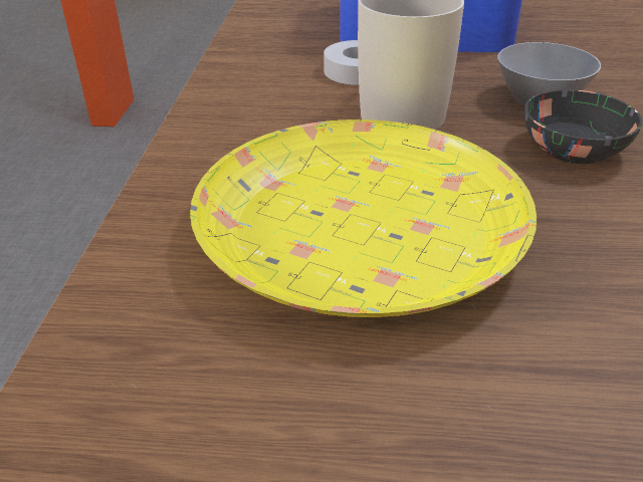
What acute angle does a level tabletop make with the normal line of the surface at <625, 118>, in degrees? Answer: 18
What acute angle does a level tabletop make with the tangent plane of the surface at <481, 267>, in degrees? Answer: 34
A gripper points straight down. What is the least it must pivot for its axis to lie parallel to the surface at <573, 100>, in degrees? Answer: 16
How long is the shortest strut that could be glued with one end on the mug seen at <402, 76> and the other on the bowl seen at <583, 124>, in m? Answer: 0.06
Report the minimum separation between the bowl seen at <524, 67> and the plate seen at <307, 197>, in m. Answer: 0.11
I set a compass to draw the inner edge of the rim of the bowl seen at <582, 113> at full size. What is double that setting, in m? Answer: 0.08
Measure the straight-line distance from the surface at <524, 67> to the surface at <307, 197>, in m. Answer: 0.28
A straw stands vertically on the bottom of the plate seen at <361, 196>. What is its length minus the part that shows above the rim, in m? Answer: 0.02
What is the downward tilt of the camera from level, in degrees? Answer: 37
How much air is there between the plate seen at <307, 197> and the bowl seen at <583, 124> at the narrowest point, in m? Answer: 0.05
